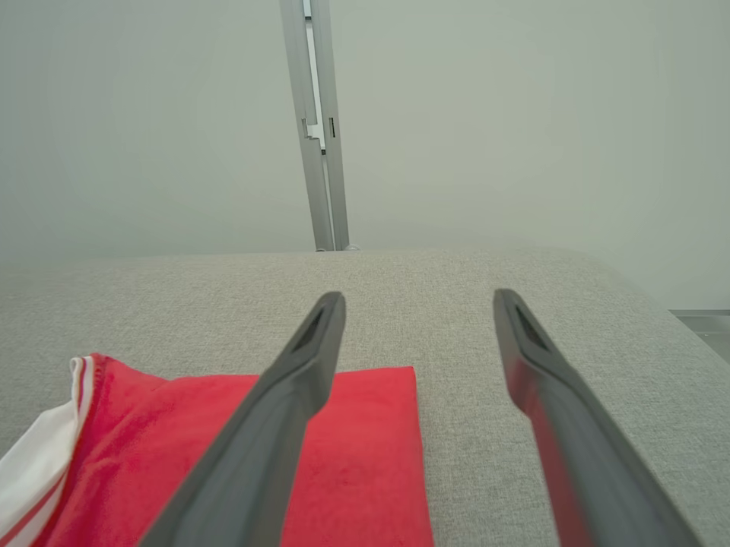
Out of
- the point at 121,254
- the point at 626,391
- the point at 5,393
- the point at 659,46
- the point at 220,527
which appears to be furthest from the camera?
the point at 121,254

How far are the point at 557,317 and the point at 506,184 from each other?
45.6 cm

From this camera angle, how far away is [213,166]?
763mm

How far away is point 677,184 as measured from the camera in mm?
701

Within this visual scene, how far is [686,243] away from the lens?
756 millimetres

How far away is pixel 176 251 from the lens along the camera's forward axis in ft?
2.812

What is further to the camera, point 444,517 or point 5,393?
point 5,393

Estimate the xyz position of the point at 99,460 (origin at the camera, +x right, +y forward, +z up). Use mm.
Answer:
(-144, 214, -102)

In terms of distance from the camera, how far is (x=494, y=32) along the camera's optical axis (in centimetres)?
61.5

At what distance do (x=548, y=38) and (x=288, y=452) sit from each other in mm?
772

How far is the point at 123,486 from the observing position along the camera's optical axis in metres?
0.202

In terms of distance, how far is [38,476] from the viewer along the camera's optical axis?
201mm

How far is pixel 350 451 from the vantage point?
20.8cm

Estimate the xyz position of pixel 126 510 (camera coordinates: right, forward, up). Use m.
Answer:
(-0.116, 0.191, -0.117)

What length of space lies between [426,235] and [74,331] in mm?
607

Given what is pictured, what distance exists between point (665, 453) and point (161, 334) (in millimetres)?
402

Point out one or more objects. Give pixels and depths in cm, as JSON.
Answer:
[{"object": "garment", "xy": [360, 456], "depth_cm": 20.5}]

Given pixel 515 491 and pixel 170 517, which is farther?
pixel 515 491
